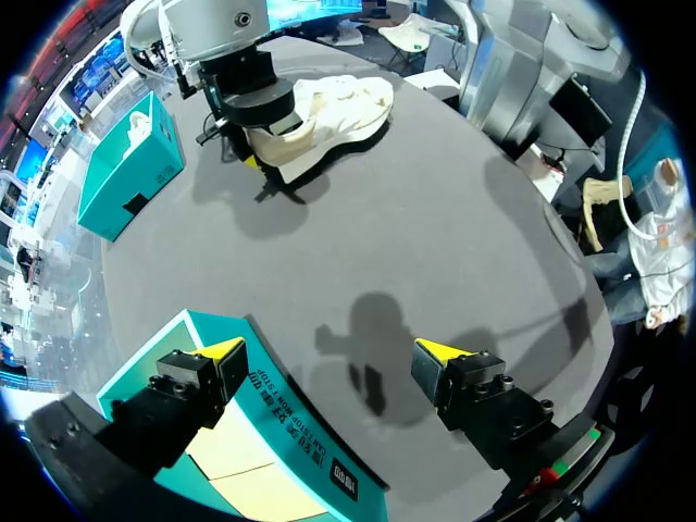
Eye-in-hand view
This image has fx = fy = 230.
Query: Estimate the camera's range to the spot at (x=297, y=270). (Unit: centimeters) A rough figure will do.
Result: Roughly 34 cm.
Query: What's the depth to the spot at (x=156, y=330)? (Unit: centimeters) A rough figure will do.
Result: Roughly 32 cm.
Query: Report the point-to-point distance between the spot at (x=349, y=107) and the spot at (x=301, y=126). (Unit: centimeters) A rough figure will do.
Result: Roughly 10 cm.
Query: Depth estimate for the spot at (x=376, y=202), please. (Unit: centimeters) A rough figure will do.
Result: Roughly 36 cm.
Query: I want to know how far the spot at (x=349, y=107) is from the camera. (Unit: centimeters) A rough figure will do.
Result: Roughly 33 cm.
Query: Quick one: depth of the spot at (x=300, y=378)? (Unit: centimeters) A rough figure will do.
Result: Roughly 29 cm.
Query: How far does the spot at (x=301, y=126) lie from the point of view of this shot? (Unit: centimeters) A rough figure will do.
Result: Roughly 29 cm.
Query: Distance of the spot at (x=241, y=299) from the lens? (Unit: centimeters) A rough figure will do.
Result: Roughly 33 cm.
